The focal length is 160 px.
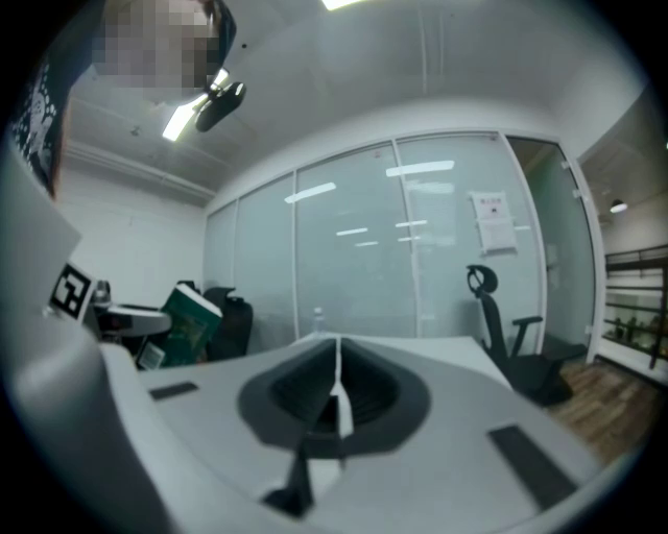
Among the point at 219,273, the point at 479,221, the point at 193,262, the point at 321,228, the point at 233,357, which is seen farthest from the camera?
the point at 193,262

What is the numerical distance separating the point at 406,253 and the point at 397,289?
27.8cm

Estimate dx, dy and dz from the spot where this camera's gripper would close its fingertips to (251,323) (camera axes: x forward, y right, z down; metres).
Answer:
(0.627, -0.453, 0.264)

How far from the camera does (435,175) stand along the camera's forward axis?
1066 mm

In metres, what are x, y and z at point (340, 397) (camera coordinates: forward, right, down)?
(0.408, 0.007, 0.426)

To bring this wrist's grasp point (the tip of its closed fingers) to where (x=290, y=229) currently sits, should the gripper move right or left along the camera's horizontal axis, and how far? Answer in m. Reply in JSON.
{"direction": "left", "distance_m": 0.491}

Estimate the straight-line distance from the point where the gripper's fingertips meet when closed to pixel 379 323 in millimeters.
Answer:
1189

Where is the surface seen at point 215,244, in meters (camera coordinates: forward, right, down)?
(2.229, -2.061, -0.321)

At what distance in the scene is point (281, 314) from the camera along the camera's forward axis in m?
1.549

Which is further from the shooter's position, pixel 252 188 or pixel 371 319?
pixel 252 188

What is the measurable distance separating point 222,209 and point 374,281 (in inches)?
105.47

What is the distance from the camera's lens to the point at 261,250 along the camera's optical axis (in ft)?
5.659

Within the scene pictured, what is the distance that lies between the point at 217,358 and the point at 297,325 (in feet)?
2.551

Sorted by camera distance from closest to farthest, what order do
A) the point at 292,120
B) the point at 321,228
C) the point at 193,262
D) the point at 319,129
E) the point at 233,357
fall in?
the point at 233,357 < the point at 321,228 < the point at 319,129 < the point at 292,120 < the point at 193,262

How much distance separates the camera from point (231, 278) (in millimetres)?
1952

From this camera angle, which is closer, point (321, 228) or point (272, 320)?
point (321, 228)

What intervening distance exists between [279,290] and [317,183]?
3.889 feet

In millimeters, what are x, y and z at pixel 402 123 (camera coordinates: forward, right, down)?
(1190, 636, -1401)

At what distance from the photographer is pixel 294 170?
5.292 ft

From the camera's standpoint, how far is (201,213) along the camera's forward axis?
249.8cm

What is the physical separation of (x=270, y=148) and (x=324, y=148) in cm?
98.6

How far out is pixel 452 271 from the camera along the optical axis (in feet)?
3.256

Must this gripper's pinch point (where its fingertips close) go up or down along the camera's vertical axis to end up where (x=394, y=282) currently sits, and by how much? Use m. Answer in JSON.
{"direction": "down", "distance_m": 0.088}

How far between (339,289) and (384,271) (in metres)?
0.404

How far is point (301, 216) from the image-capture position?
1539 millimetres

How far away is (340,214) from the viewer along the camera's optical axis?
136.7 centimetres

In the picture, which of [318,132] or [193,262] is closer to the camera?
[318,132]
